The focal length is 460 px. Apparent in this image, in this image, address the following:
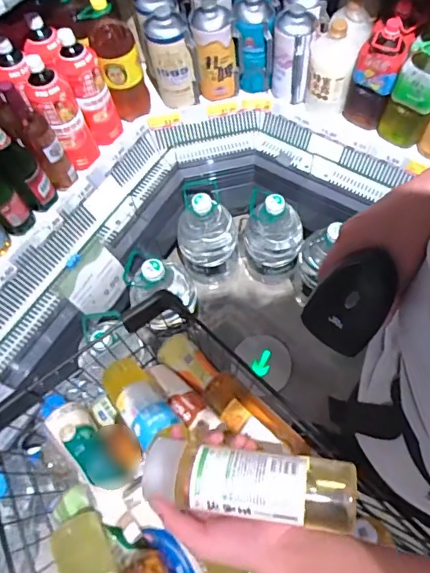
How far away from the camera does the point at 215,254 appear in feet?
4.649

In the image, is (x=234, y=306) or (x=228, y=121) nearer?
(x=228, y=121)

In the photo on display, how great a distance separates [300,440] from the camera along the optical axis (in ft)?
2.107

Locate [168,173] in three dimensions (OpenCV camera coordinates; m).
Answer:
(-0.128, -0.322, 1.284)

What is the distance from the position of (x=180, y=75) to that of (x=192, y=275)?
628mm

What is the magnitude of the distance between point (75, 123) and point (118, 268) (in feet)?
1.207

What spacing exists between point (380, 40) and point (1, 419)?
42.57 inches

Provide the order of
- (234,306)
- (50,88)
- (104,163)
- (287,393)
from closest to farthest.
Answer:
(50,88)
(104,163)
(287,393)
(234,306)

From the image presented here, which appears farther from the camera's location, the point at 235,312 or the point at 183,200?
the point at 235,312

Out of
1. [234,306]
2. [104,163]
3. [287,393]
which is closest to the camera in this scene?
[104,163]

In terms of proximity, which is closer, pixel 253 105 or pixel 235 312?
pixel 253 105

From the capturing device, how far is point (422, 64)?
38.76 inches

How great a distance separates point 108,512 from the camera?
69.6 centimetres

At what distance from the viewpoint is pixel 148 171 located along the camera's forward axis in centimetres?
132.3

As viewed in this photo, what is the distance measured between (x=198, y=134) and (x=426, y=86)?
0.673 m

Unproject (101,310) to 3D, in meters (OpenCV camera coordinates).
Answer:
(-0.284, 0.054, 1.231)

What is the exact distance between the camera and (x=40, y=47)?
107.3 cm

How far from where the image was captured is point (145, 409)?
2.269 feet

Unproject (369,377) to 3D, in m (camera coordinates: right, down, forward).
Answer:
(0.172, 0.099, 0.502)

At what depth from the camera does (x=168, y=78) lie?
1225mm

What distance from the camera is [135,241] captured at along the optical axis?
1318 millimetres

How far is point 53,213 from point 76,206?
0.061 metres

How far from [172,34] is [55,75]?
0.323 meters
